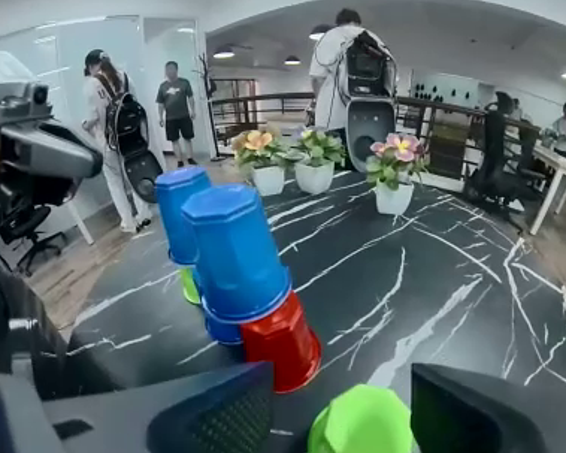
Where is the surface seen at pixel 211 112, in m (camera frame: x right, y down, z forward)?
(-1.192, -1.808, 3.557)

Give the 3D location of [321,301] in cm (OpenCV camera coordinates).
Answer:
(4.4, 8.8, 25.5)

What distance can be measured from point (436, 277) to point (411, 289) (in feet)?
0.162

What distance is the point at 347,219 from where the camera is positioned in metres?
0.414

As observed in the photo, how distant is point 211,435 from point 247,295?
0.321 feet

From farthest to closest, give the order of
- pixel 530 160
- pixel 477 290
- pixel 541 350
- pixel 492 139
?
pixel 530 160, pixel 492 139, pixel 477 290, pixel 541 350

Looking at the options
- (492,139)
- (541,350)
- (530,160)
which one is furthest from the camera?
(530,160)

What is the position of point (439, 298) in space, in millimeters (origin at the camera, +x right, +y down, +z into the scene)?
(191, 88, 226)

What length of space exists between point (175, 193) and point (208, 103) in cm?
393.1

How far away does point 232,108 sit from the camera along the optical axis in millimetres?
3616

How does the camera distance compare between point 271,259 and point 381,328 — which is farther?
point 381,328

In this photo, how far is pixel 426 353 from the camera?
0.564 ft

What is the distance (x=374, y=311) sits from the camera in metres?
0.230

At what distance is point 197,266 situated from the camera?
0.153 metres

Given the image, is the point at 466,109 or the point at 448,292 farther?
the point at 466,109

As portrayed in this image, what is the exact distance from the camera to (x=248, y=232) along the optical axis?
138 mm

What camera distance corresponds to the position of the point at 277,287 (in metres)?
0.159

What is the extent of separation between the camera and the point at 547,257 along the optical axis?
1.061 m

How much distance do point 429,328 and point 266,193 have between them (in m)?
0.434

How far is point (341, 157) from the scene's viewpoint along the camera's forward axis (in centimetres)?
47.4

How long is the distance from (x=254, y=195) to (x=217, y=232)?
32 mm

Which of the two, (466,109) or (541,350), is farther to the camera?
(466,109)

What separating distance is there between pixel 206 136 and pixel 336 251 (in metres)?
3.917
